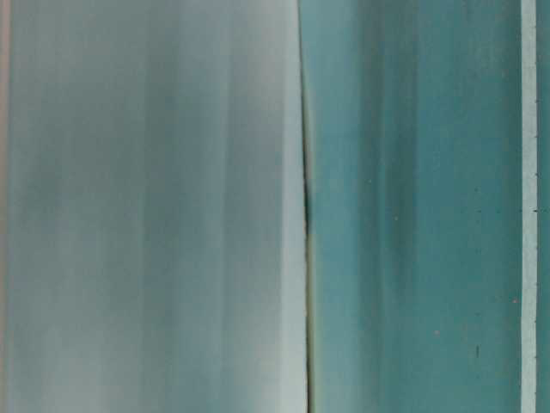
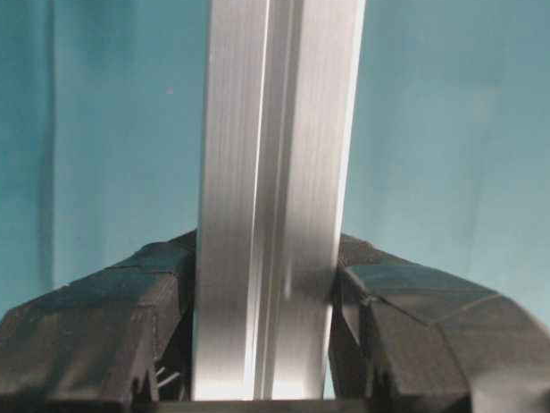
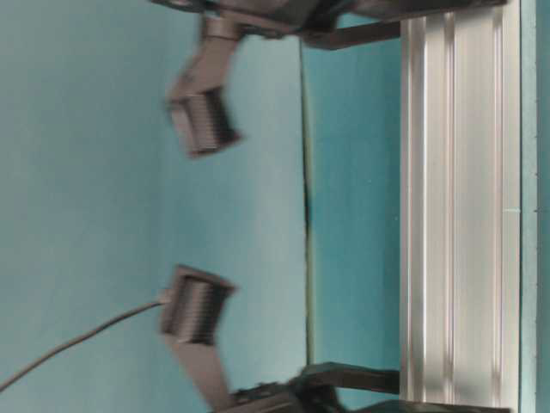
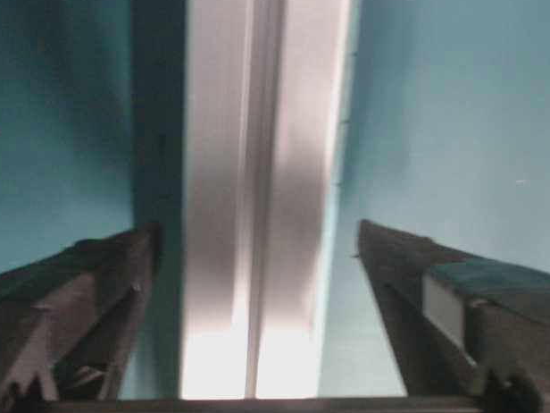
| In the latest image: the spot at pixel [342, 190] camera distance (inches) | 7.2 |
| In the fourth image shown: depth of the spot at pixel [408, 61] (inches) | 6.7 |
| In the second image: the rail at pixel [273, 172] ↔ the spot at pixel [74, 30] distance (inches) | 12.9 |
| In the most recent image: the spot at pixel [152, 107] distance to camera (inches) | 6.7 |
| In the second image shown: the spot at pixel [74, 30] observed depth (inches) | 15.4 |
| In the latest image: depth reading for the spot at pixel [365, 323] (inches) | 7.8 |
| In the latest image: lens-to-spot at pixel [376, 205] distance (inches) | 7.3 |
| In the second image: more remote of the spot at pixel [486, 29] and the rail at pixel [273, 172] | spot at pixel [486, 29] |
